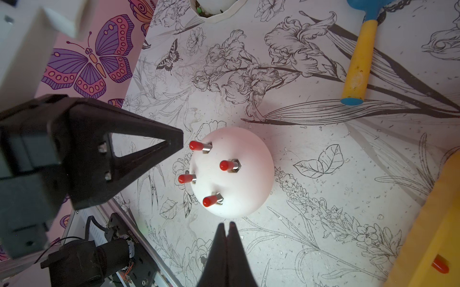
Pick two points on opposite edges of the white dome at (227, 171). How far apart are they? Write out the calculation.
Physical size ≈ 10.3 cm
Opposite edges: (198, 201), (261, 139)
Size in the image = √((261 - 198)² + (201 - 139)²) = 88 px
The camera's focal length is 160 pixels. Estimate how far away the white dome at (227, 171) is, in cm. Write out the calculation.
Depth = focal length × physical size / size in the image = 160 × 10.3 / 88 = 18.7 cm
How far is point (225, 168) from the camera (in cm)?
15.9
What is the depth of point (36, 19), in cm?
7.9
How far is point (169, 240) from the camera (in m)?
0.350
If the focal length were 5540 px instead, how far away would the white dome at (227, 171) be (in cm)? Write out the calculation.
Depth = focal length × physical size / size in the image = 5540 × 10.3 / 88 = 648.4 cm
